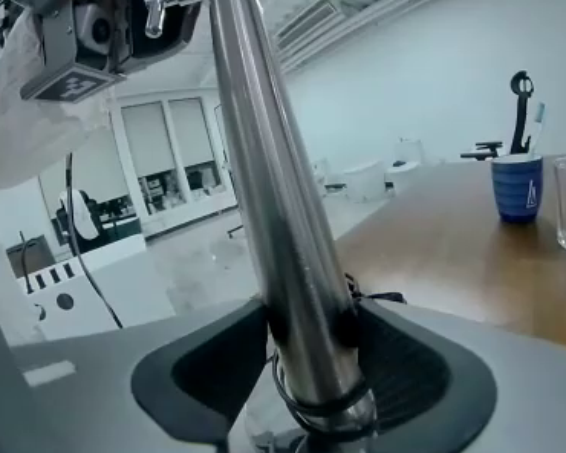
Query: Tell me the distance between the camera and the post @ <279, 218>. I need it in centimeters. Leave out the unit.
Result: 9
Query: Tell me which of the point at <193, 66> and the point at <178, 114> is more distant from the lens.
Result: point at <178, 114>
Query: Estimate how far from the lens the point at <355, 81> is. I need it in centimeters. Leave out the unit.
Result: 285
